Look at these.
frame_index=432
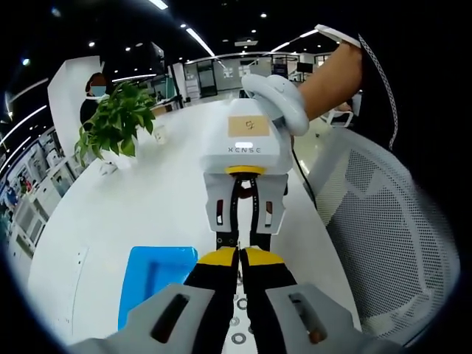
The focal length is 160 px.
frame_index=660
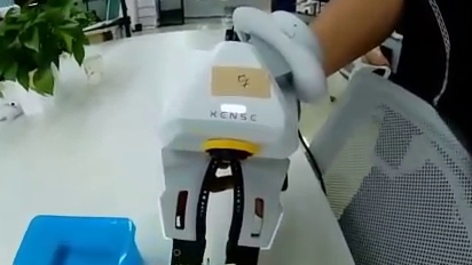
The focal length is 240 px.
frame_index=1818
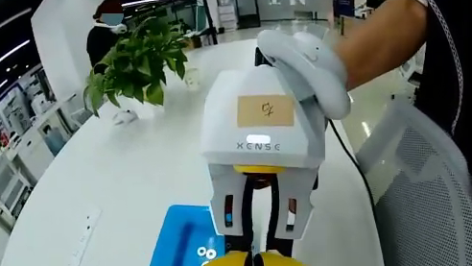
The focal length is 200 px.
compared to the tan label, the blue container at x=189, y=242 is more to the left in this shot.
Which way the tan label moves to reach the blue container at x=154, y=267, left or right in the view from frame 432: left.
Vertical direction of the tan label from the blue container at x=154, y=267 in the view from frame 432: up
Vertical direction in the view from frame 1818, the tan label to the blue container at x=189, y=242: down.
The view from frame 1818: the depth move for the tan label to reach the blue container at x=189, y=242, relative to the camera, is farther
